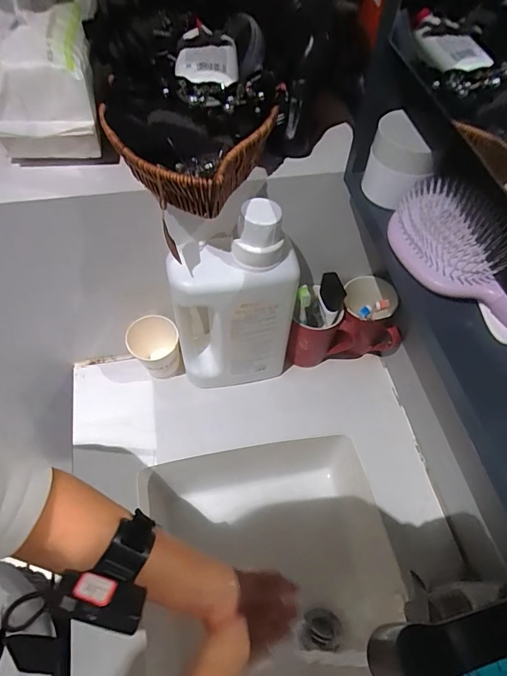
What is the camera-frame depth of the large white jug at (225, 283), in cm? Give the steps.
Opposite edges: (247, 199), (246, 383)
Actual size parallel to the image plane ~ 25.0 cm
Size in pixels = sqrt((247 - 246)**2 + (383 - 199)**2) = 184 px
Focal length ~ 410 px
Depth = focal length * actual size / size in pixels = 410 * 25.0 / 184 = 55.7 cm
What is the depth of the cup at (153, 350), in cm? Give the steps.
Opposite edges: (156, 314), (156, 378)
Actual size parallel to the image plane ~ 9.9 cm
Size in pixels = 378 - 314 = 64 px
Depth = focal length * actual size / size in pixels = 410 * 9.9 / 64 = 63.4 cm
